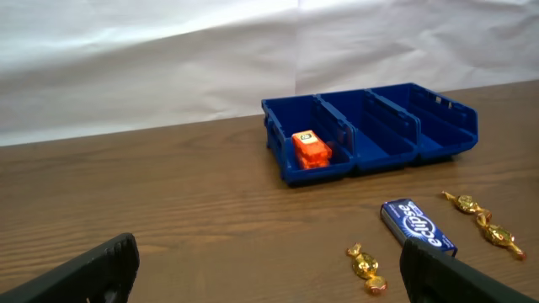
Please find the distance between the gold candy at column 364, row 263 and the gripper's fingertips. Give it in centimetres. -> 21.5
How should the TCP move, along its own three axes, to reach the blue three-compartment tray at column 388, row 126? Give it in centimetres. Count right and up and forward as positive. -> 18.1, -8.8, 35.9
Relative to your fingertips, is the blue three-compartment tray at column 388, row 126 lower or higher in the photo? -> higher
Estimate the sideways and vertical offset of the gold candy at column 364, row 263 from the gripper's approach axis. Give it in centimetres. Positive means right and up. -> 9.2, -14.6
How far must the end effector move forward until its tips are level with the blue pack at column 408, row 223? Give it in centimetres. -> 17.0
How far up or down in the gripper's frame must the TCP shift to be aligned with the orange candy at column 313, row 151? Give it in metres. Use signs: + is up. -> -0.102
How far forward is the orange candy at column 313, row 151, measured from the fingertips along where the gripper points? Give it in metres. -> 0.290
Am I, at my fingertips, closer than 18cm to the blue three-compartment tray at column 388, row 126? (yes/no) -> no
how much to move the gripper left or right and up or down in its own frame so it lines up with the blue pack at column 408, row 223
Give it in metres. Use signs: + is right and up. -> 0.148, -0.128
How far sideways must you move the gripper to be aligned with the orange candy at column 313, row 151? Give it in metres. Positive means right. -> 0.054
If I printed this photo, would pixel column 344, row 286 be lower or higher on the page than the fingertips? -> lower
